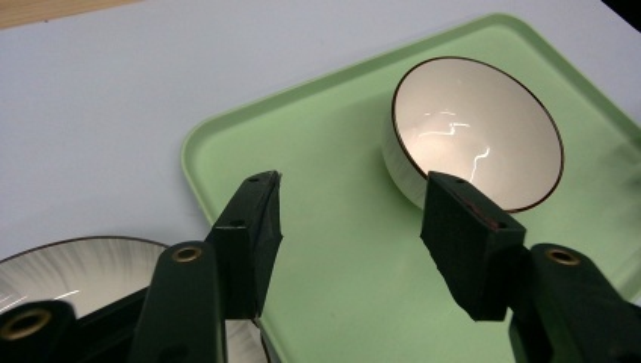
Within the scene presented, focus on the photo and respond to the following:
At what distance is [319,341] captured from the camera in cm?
19.7

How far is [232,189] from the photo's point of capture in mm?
228

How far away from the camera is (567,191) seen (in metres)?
0.275

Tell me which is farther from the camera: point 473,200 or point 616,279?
point 616,279

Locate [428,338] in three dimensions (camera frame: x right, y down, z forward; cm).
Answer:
(7.0, 10.0, 20.7)

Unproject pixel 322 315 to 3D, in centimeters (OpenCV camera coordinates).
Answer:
(0.2, 8.4, 20.3)

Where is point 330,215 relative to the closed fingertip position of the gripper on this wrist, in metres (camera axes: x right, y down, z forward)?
(-0.003, 0.018, 0.119)

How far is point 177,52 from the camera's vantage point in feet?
0.896

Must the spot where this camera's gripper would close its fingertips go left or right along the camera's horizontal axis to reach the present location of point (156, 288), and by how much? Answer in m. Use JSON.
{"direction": "left", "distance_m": 0.041}

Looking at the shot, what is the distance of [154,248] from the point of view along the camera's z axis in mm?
178

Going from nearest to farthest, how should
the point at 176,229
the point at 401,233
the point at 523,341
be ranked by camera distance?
the point at 523,341
the point at 176,229
the point at 401,233

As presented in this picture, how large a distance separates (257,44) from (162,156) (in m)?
0.133

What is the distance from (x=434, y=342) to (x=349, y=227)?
9.0cm

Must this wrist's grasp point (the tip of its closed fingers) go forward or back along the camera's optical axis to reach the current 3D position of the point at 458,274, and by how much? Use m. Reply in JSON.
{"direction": "back", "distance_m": 0.029}

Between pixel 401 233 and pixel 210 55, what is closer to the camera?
pixel 401 233

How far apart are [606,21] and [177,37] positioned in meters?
0.485

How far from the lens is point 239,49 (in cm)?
28.6

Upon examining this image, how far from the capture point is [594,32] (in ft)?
1.242

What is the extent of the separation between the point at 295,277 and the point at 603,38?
44.5cm

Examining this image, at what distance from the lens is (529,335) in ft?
0.212

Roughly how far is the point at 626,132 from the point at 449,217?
1.133 ft

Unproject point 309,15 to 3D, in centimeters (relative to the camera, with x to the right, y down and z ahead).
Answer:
(-1.0, -16.1, 31.9)

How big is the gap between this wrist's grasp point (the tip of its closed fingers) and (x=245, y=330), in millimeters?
107

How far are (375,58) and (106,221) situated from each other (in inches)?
9.68

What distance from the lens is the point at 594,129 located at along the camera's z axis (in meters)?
0.313

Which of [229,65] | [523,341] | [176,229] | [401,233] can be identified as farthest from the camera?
[229,65]
